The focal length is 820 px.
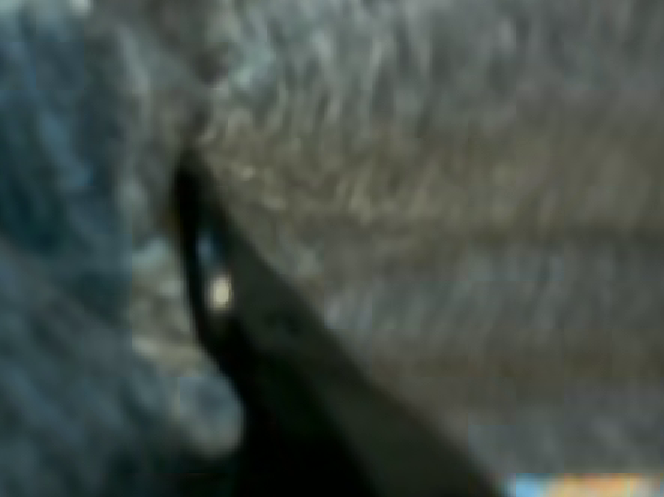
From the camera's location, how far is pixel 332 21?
155 mm

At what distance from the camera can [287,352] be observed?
8.7cm

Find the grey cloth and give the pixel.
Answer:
(86, 156)

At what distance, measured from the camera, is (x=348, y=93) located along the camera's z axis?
158mm

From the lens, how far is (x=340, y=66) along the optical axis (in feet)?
0.514

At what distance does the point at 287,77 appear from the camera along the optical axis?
151mm

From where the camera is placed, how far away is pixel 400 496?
2.74 inches
